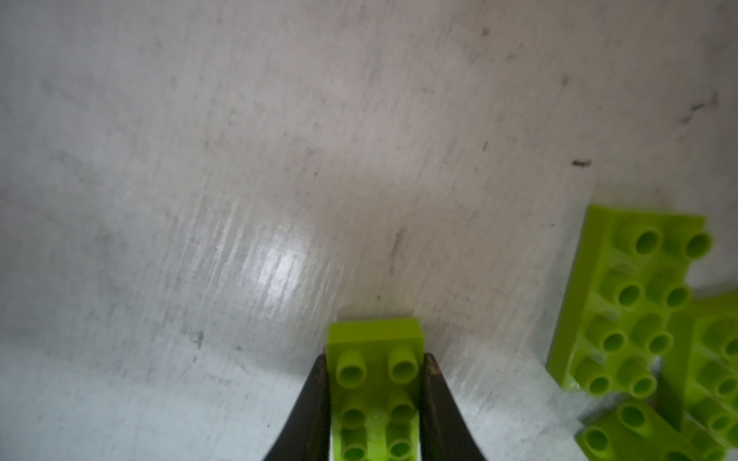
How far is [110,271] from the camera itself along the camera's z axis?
86 mm

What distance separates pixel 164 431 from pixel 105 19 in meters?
0.132

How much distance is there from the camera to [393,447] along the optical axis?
0.094m

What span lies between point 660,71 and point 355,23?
99 mm

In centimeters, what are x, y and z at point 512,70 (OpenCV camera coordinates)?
(4.3, -4.5, 8.0)

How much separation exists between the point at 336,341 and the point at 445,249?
47mm

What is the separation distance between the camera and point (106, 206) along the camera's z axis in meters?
0.081

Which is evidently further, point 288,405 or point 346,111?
point 288,405

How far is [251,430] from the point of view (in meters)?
0.105

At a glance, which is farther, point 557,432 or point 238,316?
point 557,432

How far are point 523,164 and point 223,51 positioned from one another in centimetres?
9.8

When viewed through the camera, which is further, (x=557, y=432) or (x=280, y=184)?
(x=557, y=432)

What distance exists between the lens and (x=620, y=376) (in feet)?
0.314

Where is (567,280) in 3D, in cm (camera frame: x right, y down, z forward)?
(7.3, 2.0, 9.9)

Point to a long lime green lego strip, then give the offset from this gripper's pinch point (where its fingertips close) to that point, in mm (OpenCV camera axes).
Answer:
[375,339], offset (-1, -16, -10)

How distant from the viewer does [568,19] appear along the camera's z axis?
0.078 meters

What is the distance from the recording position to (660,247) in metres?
0.085

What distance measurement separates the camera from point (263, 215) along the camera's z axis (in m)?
0.085
